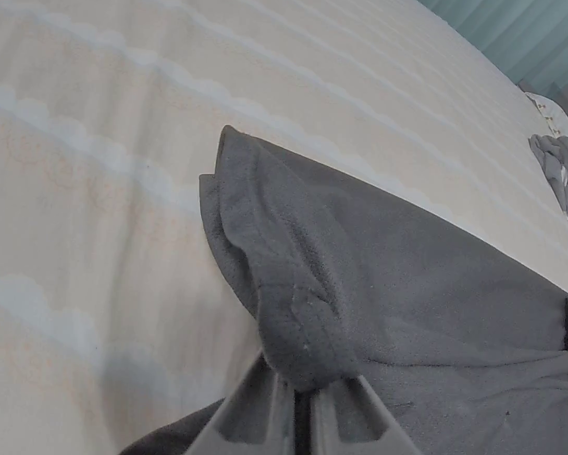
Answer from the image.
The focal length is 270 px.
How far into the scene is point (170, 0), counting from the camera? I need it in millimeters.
Close to 183 millimeters.
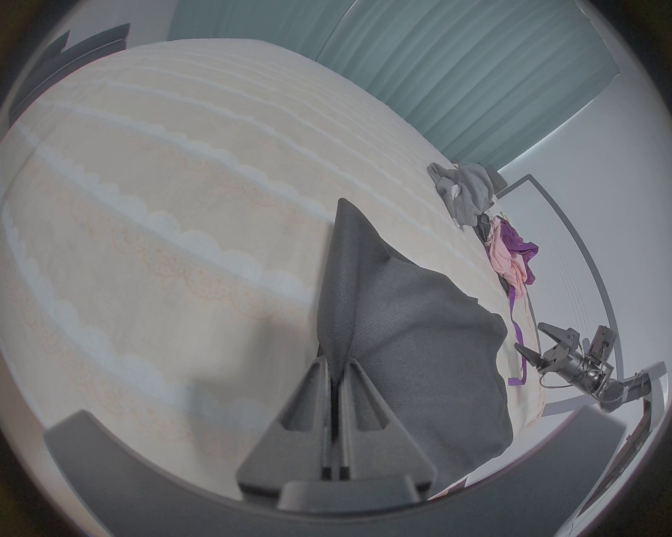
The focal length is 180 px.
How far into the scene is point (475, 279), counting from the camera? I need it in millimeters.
Close to 295 millimeters.
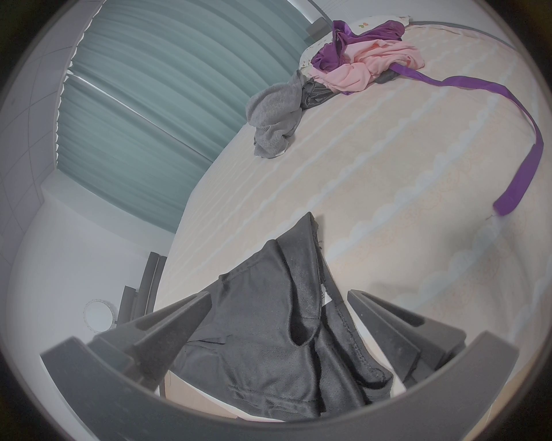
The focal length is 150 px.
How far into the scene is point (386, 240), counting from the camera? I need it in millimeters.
Close to 113 millimeters.
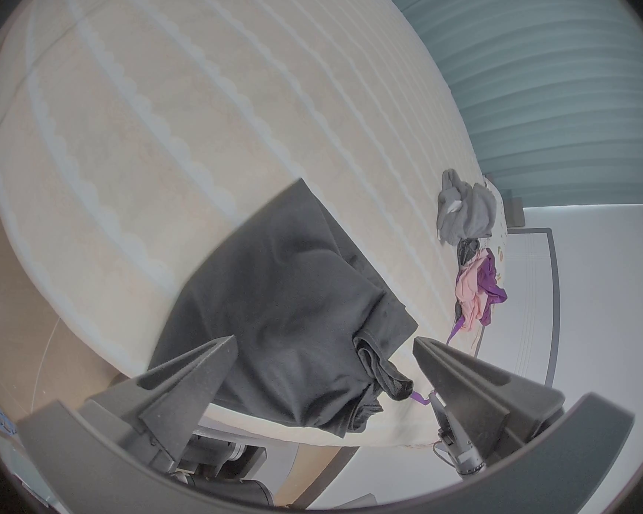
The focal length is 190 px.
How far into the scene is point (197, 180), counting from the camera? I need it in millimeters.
Close to 132 millimeters.
